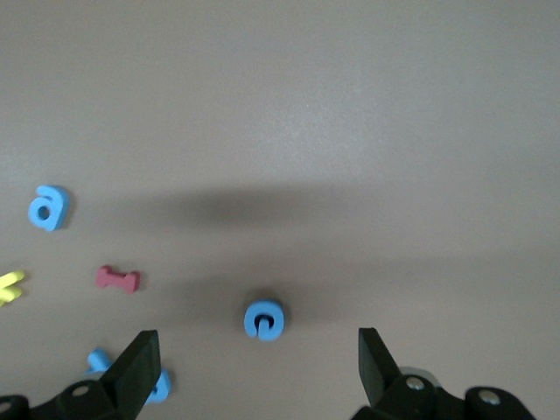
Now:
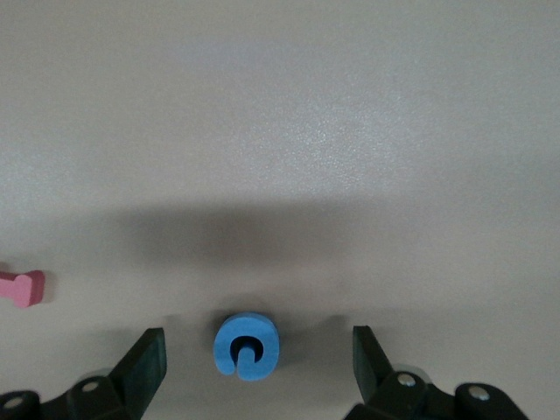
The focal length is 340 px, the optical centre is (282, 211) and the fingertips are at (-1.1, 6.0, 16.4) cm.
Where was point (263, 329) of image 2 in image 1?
[274, 309]
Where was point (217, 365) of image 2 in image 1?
[246, 330]
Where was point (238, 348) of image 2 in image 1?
[258, 321]
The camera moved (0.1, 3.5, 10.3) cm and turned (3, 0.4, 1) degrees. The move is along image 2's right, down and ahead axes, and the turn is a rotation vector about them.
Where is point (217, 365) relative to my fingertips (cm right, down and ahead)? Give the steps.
Same point in image 1: (246, 330)
Lens distortion: small
With the camera's turn undone = (246, 330) rotated by (-3, -0.4, -1) degrees = (245, 351)
Shift in x = 245 - 217 = 28 px
Pixels from centre = 245 - 282 = -37 px
Depth = (focal length * move right - pixels from centre * move ahead) / shift = (340 * 0.1 - (-37) * 10.3) / 28 = (34 - (-381.1)) / 28 = 415.1 / 28 = 14.8 cm
Right of the camera = (x - centre x) * depth / focal length = (217 - 282) * 14.8 / 340 = -2.8 cm
Down from the camera = (y - centre y) * depth / focal length = (365 - 211) * 14.8 / 340 = 6.7 cm
From the fingertips = (right, down, depth) - fingertips = (-2.8, 6.7, 14.8) - (-1.1, 6.0, 16.4) = (-1.7, 0.7, -1.6) cm
Would the fingertips close on that exact spot? yes
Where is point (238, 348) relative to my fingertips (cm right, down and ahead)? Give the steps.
Same point in image 1: (258, 321)
Lens distortion: small
With the camera's turn undone = (258, 321) rotated by (-3, -0.4, -1) degrees = (257, 342)
Shift in x = 257 - 238 = 19 px
Pixels from centre = 257 - 282 = -25 px
Depth = (focal length * move right - pixels from centre * move ahead) / shift = (340 * 0.1 - (-25) * 10.3) / 19 = (34 - (-257.5)) / 19 = 291.5 / 19 = 15.3 cm
Right of the camera = (x - centre x) * depth / focal length = (238 - 282) * 15.3 / 340 = -2.0 cm
Down from the camera = (y - centre y) * depth / focal length = (348 - 211) * 15.3 / 340 = 6.2 cm
From the fingertips = (right, down, depth) - fingertips = (-2.0, 6.2, 15.3) - (-1.1, 6.0, 16.4) = (-0.9, 0.2, -1.1) cm
Would the fingertips close on that exact spot? yes
